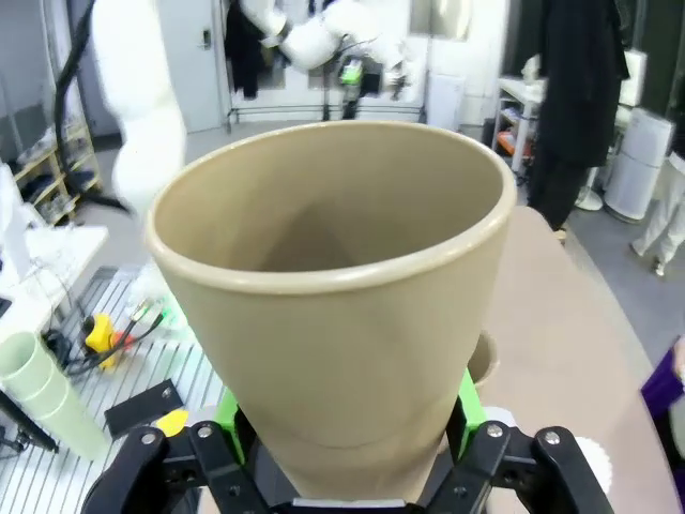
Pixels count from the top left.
[request] Tell me which of point (x=477, y=66) and point (x=647, y=494) is more distant from the lens.
[reply] point (x=477, y=66)
[request] Tell me which of point (x=607, y=226) and point (x=456, y=21) is more distant from the lens.
[reply] point (x=456, y=21)
[request] Tell me which of point (x=131, y=72) and point (x=543, y=140) is more distant from the lens.
[reply] point (x=543, y=140)
[request] How much is the distance from point (x=456, y=21) to point (x=131, y=72), in meters? No need to be exact.
[reply] 3.6
[request] Checking: how far is point (x=617, y=397) from my camera right now, in meters? No need to be exact.
[reply] 0.4
[request] Give me the direct distance from point (x=477, y=66) to point (x=617, y=397). Give it in meters. No need to be exact.
[reply] 3.8
